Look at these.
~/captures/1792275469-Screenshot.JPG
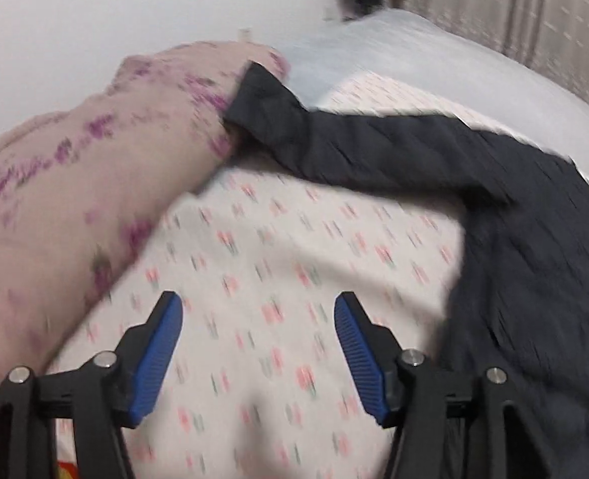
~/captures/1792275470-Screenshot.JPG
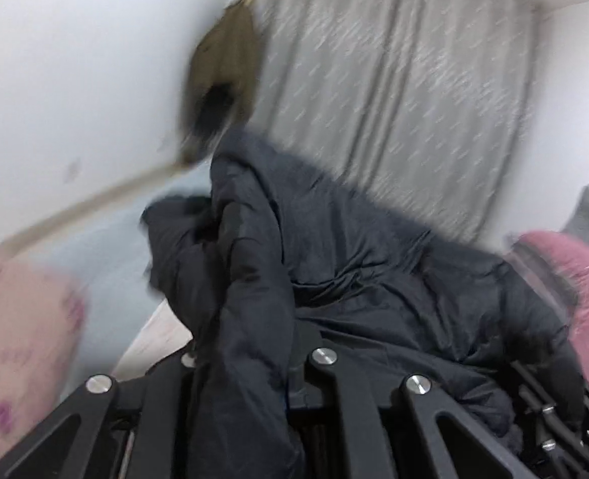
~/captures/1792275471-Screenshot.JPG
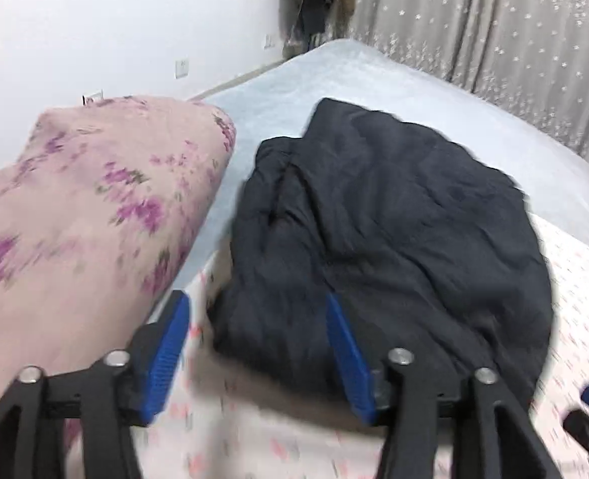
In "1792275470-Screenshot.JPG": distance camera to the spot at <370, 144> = 211.8 cm.
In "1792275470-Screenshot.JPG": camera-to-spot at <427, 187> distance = 204.6 cm.
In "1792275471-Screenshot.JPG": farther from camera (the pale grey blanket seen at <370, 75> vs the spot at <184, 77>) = The spot at <184, 77>.
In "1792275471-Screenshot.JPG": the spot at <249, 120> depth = 54.4 cm.
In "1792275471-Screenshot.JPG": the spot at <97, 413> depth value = 5.1 cm.
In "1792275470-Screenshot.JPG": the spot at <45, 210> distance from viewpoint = 96.9 cm.
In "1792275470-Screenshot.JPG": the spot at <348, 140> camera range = 221.4 cm.
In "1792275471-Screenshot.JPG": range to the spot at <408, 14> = 145.7 cm.
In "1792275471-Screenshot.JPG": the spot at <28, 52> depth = 51.4 cm.
